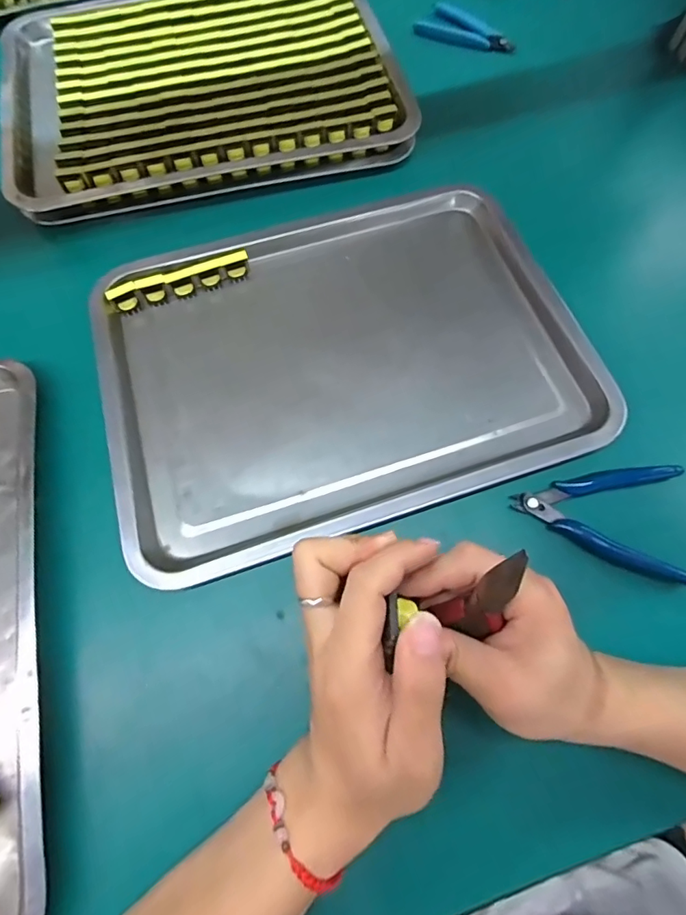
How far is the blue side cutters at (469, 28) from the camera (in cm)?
57.3
